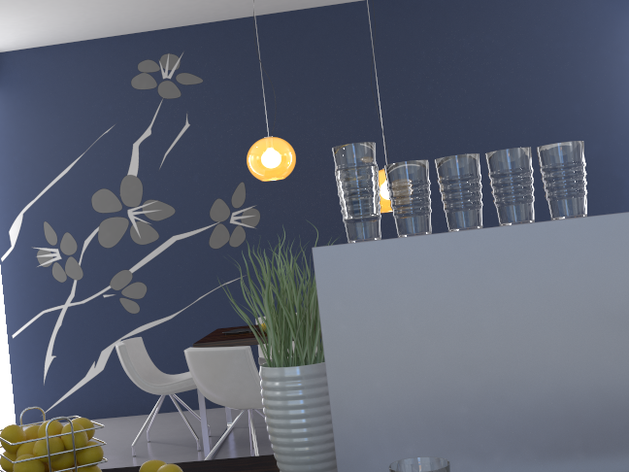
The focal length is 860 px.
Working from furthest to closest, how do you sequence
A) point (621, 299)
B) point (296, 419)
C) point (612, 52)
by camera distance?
point (612, 52)
point (296, 419)
point (621, 299)

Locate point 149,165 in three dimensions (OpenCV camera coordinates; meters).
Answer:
(-1.51, -0.65, 7.81)

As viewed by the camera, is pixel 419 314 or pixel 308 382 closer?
pixel 419 314

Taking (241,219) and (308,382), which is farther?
(241,219)

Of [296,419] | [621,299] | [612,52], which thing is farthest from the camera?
[612,52]

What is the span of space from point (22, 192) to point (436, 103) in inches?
153

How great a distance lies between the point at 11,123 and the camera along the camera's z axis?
309 inches

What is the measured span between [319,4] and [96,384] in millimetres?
3999

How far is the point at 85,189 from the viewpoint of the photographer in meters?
7.83

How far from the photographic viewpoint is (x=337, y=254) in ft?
4.48

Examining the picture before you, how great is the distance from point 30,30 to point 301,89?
2447mm

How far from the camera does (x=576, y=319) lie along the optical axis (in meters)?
1.35

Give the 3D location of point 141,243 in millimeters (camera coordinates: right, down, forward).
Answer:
(-1589, 68, 7801)

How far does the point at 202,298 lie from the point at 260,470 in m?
6.04

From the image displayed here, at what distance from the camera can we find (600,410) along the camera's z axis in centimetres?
135

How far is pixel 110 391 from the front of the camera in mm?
7785

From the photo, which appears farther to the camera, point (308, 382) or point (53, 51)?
point (53, 51)

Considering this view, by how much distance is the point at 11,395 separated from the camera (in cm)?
812

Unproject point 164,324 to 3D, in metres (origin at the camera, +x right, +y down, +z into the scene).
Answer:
(-1.37, 0.81, 7.78)

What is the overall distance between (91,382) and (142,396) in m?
0.49

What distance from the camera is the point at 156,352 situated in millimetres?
7778

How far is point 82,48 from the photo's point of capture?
25.8ft

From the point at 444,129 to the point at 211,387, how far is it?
3.66 meters
